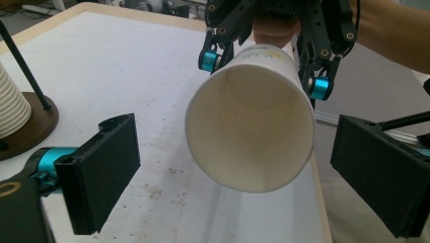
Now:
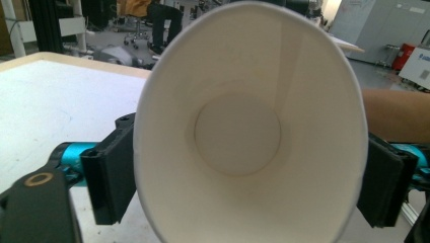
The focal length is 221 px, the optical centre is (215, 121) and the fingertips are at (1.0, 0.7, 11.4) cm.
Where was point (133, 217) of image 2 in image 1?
[182, 152]
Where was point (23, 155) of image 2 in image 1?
[93, 101]
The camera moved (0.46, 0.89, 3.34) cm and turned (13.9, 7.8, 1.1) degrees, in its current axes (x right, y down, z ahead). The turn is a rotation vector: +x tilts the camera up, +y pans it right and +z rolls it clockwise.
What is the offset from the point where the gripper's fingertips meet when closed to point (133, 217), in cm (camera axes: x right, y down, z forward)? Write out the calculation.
Match in image 1: (182, 152)
Lens distortion: small
With the camera's turn undone = (182, 152) rotated by (-13.9, -7.8, -1.1) degrees = (148, 213)
Disparity in x = 148 - 133 = 15 px
Pixels from centre = 148 - 215 = -67 px
Depth = (focal length × move right - pixels from centre × move ahead) / disparity = (221 × 0.46 - (-67) × 3.34) / 15 = (101.66 - (-223.78)) / 15 = 325.44 / 15 = 21.7 cm
Right of the camera = (x - centre x) × depth / focal length = (133 - 215) × 21.7 / 221 = -8.1 cm
Down from the camera = (y - centre y) × depth / focal length = (217 - 121) × 21.7 / 221 = 9.4 cm
Offset = (right, down, depth) - fingertips = (-8.1, 9.4, 21.7) - (1.0, 0.7, 11.4) = (-9.1, 8.7, 10.3) cm
Would the fingertips close on that exact spot? no
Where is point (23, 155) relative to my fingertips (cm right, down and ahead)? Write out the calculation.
Match in image 1: (93, 101)
Lens distortion: small
With the camera's turn undone = (93, 101) rotated by (-13.9, -7.8, -1.1) degrees = (49, 159)
Disparity in x = 49 - 23 = 26 px
Pixels from centre = 49 - 215 = -166 px
Depth = (focal length × move right - pixels from centre × move ahead) / disparity = (221 × 0.46 - (-166) × 3.34) / 26 = (101.66 - (-554.44)) / 26 = 656.1 / 26 = 25.2 cm
Right of the camera ≈ -22.1 cm
Down from the camera ≈ 3.9 cm
Offset = (right, down, depth) - fingertips = (-22.1, 3.9, 25.2) - (1.0, 0.7, 11.4) = (-23.1, 3.2, 13.8) cm
Would the fingertips close on that exact spot? no
